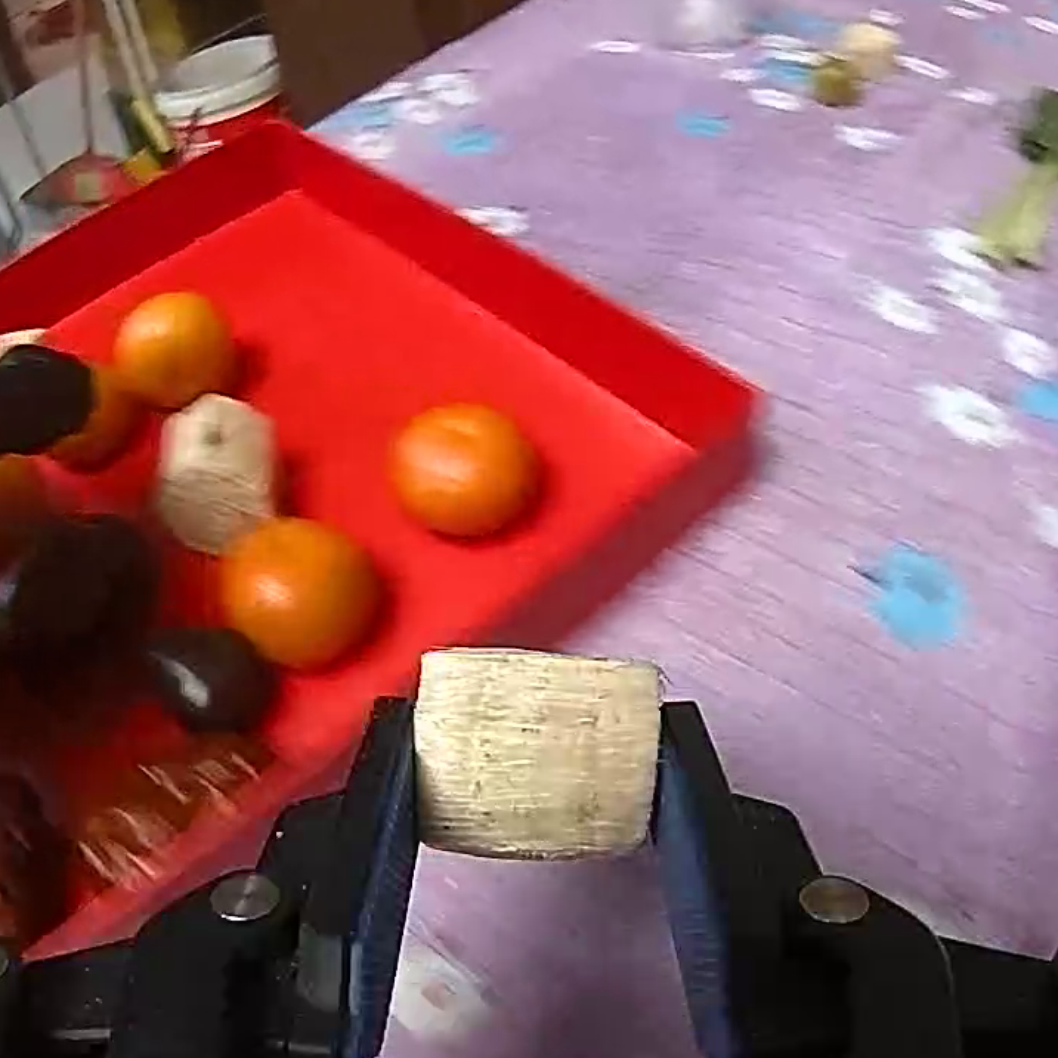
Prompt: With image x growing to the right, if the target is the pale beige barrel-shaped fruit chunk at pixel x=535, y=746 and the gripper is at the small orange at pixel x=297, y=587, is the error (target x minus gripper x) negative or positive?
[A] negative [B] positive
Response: B

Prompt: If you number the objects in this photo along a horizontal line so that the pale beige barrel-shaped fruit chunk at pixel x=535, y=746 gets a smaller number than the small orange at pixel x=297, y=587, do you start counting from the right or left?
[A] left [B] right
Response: B

